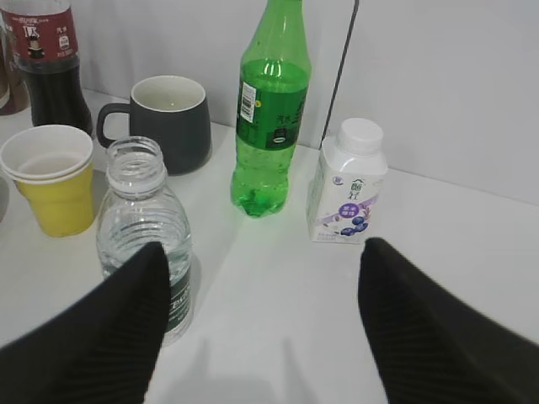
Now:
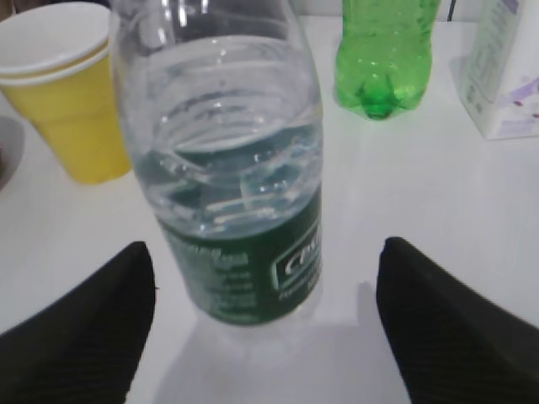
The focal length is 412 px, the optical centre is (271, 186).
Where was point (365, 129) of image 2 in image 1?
[243, 224]
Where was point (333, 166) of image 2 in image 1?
[217, 247]
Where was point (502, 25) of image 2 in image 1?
[321, 180]
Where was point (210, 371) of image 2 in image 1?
hidden
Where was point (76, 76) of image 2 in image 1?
[63, 179]
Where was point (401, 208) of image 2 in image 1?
[249, 279]
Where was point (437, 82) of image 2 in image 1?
[296, 196]
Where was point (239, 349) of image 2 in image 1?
hidden
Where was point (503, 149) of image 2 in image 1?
[316, 249]
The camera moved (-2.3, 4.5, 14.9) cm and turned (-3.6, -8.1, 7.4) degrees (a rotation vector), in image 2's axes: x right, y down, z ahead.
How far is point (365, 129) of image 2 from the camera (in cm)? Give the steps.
In image 1: (243, 224)
Lens distortion: small
Without the rotation = (243, 224) rotated by (3.6, 8.1, -7.4) degrees = (305, 198)
Parallax in y = 198 - 129 = 69 px
Pixels from centre = 198 - 186 = 12 px
Depth = (focal length * move down - pixels from centre * move ahead) / parallax = (412 * 4.5 - 12 * 14.9) / 69 = (1854 - 178.8) / 69 = 1675.2 / 69 = 24.3 cm
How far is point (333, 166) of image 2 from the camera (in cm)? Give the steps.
In image 1: (217, 247)
Lens distortion: small
Without the rotation = (217, 247) rotated by (3.6, 8.1, -7.4) degrees = (282, 223)
Parallax in y = 223 - 166 = 57 px
Pixels from centre = 223 - 186 = 37 px
Depth = (focal length * move down - pixels from centre * move ahead) / parallax = (412 * 4.5 - 37 * 14.9) / 57 = (1854 - 551.3) / 57 = 1302.7 / 57 = 22.9 cm
